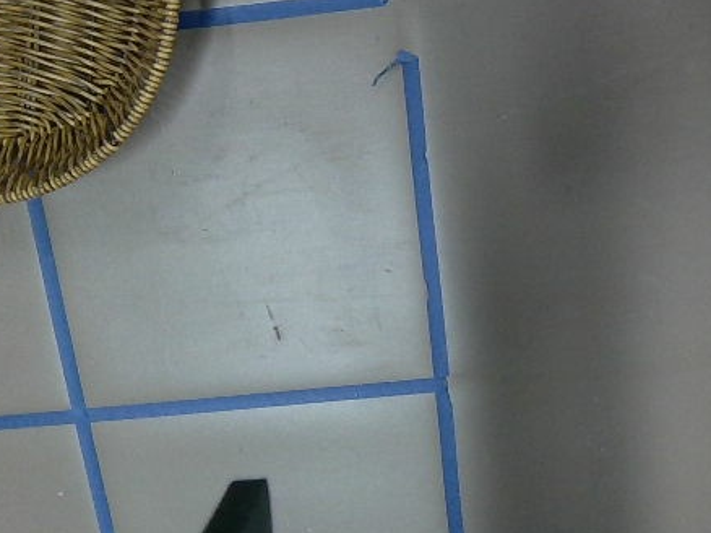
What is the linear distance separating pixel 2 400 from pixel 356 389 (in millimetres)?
232

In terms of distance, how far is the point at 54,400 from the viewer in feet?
1.674

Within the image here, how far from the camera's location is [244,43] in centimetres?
44.0

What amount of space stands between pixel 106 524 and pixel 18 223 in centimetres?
21.0

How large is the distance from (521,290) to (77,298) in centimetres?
27.9

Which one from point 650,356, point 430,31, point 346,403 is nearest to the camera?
point 430,31

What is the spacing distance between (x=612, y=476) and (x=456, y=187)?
0.216 metres

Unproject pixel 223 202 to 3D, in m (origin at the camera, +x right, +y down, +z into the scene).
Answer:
(-0.080, -0.039, 0.465)

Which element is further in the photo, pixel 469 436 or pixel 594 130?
pixel 469 436

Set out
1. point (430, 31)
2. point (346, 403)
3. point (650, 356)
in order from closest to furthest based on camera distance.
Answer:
1. point (430, 31)
2. point (650, 356)
3. point (346, 403)

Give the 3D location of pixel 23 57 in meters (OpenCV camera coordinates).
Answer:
(-0.192, -0.121, 0.452)

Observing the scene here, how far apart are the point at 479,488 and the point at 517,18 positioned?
297 mm

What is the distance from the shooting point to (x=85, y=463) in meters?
0.520

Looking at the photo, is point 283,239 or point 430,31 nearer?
point 430,31

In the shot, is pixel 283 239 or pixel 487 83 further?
pixel 283 239

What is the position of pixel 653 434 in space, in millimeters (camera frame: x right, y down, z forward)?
(191, 108, 469)

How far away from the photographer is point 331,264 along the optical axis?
466 mm

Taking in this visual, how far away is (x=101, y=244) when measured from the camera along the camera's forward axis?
480 millimetres

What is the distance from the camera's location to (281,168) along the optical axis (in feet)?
1.494

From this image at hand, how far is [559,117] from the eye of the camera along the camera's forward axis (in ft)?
1.407

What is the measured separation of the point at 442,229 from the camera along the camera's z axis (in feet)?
1.487

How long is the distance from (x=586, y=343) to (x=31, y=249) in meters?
0.350

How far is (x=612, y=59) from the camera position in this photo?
1.370ft
